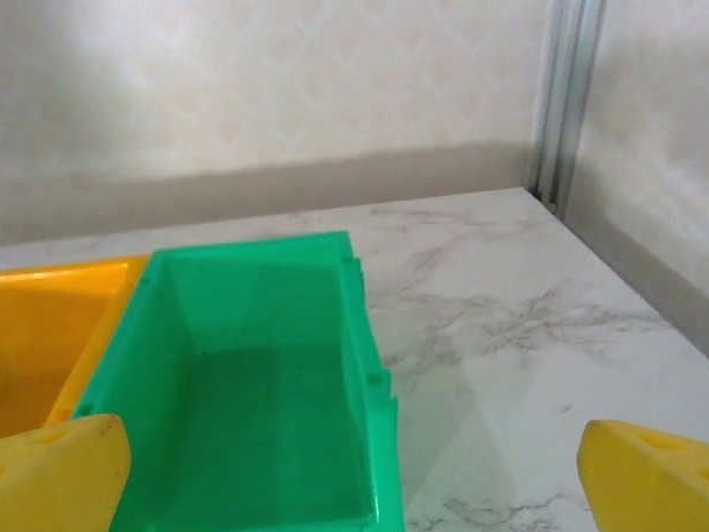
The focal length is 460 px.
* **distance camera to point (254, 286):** 28.5 cm
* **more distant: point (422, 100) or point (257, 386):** Point (422, 100)
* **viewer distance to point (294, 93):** 45.1 cm
